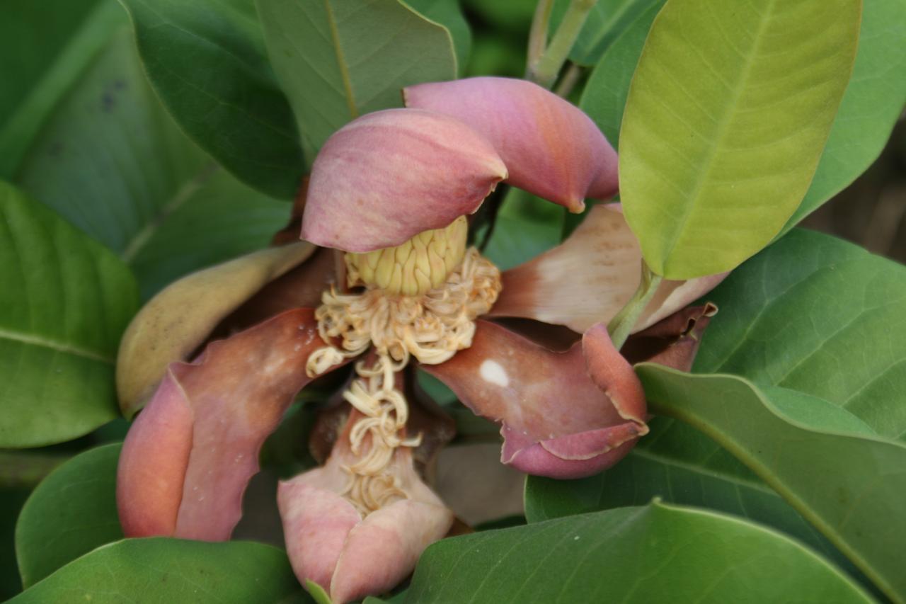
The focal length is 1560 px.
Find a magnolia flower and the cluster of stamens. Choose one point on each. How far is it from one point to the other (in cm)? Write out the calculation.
Magnolia flower: pixel (398, 328), depth: about 27.2 cm
Cluster of stamens: pixel (393, 350), depth: about 27.3 cm
Gap in the image plane: about 0.4 cm
Depth gap = 27.3 - 27.2 = 0.1 cm
Distance = sqrt(gap in the image plane^2 + depth gap^2) = sqrt(0.4^2 + 0.1^2) = 0.4 cm
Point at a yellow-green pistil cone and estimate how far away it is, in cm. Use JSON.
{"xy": [411, 261], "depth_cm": 27.1}
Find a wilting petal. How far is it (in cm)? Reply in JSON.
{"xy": [591, 278], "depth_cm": 28.0}
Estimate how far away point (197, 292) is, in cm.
27.2
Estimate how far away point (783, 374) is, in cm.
27.2
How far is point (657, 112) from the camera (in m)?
0.238
